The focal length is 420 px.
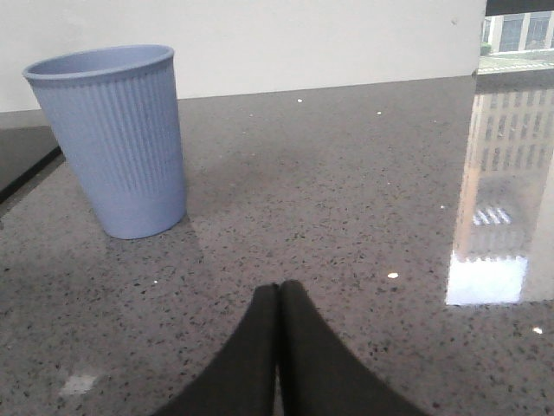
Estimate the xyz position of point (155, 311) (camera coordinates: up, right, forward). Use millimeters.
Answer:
(-56, -62, 213)

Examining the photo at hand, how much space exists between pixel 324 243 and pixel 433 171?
0.411 feet

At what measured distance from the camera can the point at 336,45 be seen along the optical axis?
21.32 inches

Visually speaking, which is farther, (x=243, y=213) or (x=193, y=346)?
(x=243, y=213)

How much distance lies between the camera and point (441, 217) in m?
0.266

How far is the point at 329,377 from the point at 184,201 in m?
0.234

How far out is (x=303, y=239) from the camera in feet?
0.842

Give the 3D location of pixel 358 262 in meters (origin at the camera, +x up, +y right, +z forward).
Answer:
(-0.035, 0.043, 0.233)

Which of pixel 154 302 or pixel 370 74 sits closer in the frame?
pixel 154 302

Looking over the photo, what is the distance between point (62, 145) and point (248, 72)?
35.5cm

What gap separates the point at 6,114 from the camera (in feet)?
1.857

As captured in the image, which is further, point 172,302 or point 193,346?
point 172,302

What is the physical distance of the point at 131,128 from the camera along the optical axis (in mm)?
231

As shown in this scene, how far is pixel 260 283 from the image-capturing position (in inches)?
8.82

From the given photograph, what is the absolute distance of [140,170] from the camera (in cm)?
24.6

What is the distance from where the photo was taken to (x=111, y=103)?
0.221 meters

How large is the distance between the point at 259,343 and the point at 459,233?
0.655 feet

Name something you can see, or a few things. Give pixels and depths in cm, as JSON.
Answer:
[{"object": "grey speckled stone countertop", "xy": [346, 199], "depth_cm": 29.5}]
